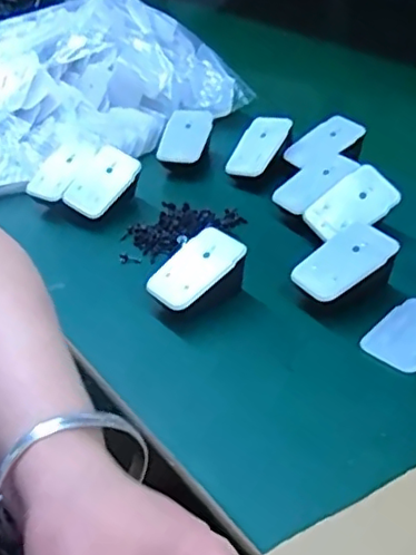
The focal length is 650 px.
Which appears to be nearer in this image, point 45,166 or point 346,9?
point 45,166

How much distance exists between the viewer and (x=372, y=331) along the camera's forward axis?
43.8 cm

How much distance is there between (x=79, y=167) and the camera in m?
0.59

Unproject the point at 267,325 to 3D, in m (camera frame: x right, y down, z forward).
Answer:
(0.042, 0.035, 0.461)

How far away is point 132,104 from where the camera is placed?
0.70m

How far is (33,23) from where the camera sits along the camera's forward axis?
72.2 cm

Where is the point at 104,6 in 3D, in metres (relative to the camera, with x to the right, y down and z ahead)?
(-0.116, -0.300, 0.732)

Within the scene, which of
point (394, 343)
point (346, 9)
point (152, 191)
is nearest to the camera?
point (394, 343)

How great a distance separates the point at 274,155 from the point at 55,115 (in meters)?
0.23

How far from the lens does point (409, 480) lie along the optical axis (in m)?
0.34

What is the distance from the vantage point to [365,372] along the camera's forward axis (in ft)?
1.37

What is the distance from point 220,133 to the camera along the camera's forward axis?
0.72 meters

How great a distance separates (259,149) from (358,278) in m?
0.21

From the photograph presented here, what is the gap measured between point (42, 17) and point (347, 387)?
55.3cm

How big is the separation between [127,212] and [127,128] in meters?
0.11

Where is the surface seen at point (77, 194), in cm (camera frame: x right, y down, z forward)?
(-11.5, -7.2, 56.6)

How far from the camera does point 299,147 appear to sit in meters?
0.61

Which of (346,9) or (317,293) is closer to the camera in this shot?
(317,293)

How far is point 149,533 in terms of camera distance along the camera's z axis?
21.0 cm

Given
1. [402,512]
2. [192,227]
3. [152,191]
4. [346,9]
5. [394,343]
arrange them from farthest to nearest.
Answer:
[346,9]
[152,191]
[192,227]
[394,343]
[402,512]

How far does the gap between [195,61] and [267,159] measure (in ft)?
0.56

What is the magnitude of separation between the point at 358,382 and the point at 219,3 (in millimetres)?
1187

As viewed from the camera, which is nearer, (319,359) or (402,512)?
(402,512)
